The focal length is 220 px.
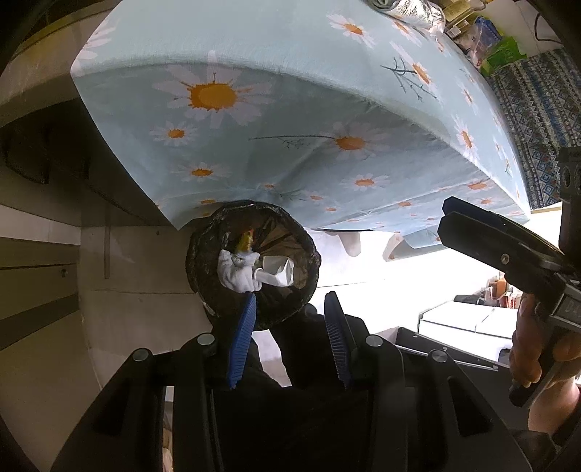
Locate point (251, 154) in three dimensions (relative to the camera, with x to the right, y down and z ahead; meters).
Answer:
(-0.035, -0.077, 0.183)

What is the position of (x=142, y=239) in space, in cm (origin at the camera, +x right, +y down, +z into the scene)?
(-59.5, -1.3, 75.3)

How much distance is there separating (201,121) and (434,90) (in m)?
0.20

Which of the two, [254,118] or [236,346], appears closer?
[236,346]

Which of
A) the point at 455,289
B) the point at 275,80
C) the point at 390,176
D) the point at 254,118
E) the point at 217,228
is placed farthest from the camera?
the point at 455,289

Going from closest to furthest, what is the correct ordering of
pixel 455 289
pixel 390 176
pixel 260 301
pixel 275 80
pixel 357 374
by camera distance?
pixel 357 374
pixel 275 80
pixel 390 176
pixel 260 301
pixel 455 289

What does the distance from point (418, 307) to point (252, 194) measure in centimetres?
147.4

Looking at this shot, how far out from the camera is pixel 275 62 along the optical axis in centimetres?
7.9

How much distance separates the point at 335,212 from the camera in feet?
1.36

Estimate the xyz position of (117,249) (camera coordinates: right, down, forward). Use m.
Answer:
(-0.703, 0.028, 0.708)

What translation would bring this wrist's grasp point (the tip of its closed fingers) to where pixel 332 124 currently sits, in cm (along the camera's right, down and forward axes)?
(2.7, -11.2, 0.1)

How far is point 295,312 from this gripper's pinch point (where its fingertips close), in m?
0.32

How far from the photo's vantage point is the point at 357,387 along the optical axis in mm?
63

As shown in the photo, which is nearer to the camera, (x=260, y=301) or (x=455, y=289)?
(x=260, y=301)

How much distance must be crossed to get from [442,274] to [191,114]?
1.87m

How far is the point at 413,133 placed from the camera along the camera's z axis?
0.419 ft

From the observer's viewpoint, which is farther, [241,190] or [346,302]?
[346,302]

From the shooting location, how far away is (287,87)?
3.72 inches

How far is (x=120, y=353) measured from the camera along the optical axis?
2.204 feet

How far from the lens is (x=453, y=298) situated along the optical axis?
154.4cm

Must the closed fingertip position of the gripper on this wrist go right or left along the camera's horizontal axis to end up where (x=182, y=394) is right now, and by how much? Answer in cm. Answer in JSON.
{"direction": "left", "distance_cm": 3.2}

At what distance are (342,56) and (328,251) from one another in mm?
1021

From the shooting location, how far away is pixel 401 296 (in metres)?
1.27

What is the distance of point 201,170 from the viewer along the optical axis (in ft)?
0.69

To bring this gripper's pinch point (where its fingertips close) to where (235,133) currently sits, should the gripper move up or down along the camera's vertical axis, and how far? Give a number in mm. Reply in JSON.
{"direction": "up", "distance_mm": 112}

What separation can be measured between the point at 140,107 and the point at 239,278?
1.315 ft

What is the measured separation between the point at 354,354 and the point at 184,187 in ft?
0.87
